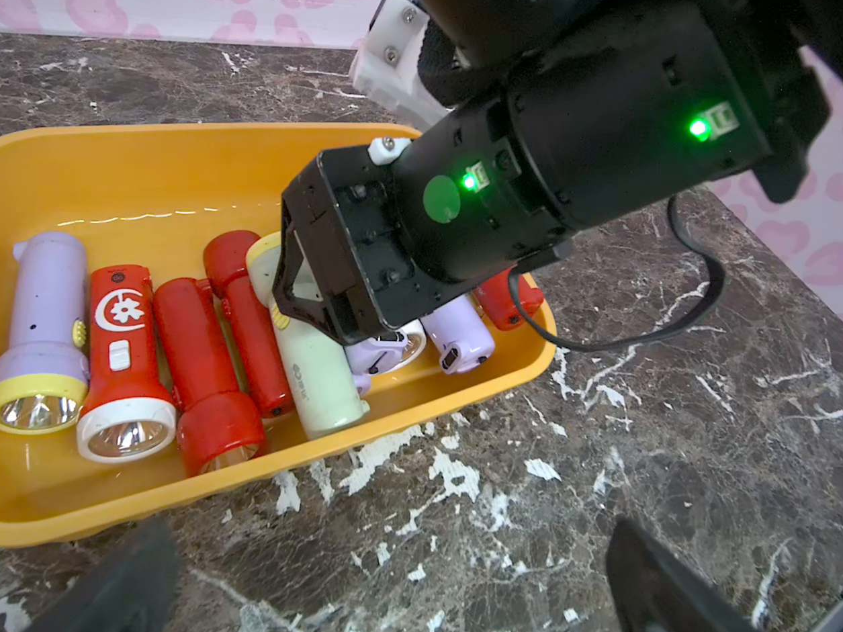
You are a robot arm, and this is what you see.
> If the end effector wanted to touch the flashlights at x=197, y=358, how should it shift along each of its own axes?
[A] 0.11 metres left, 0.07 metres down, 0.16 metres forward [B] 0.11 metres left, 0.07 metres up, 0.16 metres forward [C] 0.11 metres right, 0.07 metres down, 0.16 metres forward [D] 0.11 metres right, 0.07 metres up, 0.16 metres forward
A
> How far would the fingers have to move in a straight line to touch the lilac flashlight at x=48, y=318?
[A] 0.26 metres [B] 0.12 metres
A
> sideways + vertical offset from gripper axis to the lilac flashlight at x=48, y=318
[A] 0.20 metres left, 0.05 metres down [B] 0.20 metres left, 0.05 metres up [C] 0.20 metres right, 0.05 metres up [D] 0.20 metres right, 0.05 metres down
A
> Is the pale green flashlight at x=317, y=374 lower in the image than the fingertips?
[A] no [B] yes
A
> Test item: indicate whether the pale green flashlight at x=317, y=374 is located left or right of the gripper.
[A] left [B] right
A
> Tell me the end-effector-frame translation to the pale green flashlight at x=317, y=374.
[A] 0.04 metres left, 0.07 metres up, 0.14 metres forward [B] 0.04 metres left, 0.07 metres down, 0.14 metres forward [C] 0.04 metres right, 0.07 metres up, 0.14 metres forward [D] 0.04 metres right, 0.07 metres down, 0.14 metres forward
B
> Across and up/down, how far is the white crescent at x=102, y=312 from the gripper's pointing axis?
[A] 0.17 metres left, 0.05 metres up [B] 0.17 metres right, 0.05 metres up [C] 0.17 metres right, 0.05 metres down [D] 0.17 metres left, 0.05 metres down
D
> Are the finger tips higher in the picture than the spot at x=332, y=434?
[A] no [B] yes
A
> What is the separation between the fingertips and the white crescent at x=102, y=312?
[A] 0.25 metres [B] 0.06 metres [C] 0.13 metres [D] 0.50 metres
A
